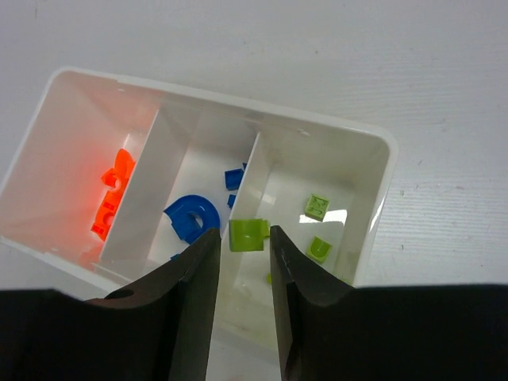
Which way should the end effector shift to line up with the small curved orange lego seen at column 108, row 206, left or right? Left
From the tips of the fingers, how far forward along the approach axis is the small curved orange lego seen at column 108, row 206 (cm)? 9.9 centimetres
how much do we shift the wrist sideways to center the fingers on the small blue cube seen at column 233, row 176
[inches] 0.5 inches to the left
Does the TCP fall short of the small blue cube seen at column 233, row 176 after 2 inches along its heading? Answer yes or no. Yes
